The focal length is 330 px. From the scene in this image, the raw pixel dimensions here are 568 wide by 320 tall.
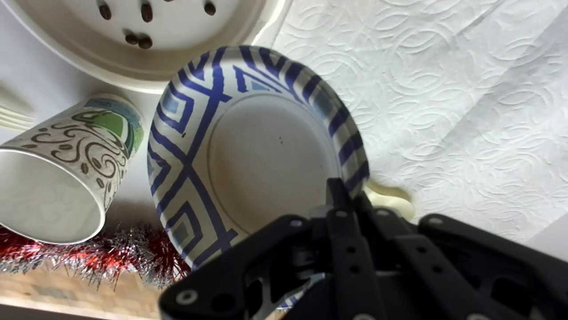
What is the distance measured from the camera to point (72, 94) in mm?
304

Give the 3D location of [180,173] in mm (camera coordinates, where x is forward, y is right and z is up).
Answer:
(203, -66, -7)

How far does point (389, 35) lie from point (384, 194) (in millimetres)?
158

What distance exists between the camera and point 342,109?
150 mm

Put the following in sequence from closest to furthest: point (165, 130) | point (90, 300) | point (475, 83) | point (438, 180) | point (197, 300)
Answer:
point (197, 300) < point (165, 130) < point (475, 83) < point (438, 180) < point (90, 300)

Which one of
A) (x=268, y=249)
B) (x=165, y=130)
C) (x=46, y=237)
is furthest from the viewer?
(x=46, y=237)

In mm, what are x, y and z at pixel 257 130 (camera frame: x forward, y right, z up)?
(190, -17, 19)

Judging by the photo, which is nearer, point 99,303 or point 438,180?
point 438,180

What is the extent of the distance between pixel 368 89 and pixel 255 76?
0.147 meters

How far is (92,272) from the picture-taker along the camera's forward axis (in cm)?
39.7

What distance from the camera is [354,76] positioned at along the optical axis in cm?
27.7

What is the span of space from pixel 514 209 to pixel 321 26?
0.938 ft

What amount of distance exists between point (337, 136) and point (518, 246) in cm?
7.8

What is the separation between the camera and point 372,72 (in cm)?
27.4

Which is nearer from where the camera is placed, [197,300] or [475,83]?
[197,300]

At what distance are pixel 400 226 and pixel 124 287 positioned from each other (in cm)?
242.8

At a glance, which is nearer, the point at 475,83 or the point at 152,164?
the point at 152,164

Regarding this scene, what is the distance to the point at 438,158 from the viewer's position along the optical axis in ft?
1.045

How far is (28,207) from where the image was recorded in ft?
0.821

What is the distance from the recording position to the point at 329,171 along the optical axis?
17.4cm

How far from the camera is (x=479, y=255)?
0.105 metres

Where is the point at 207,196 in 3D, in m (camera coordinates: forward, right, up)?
(0.205, -0.049, -0.021)

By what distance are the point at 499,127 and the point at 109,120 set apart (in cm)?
33.8
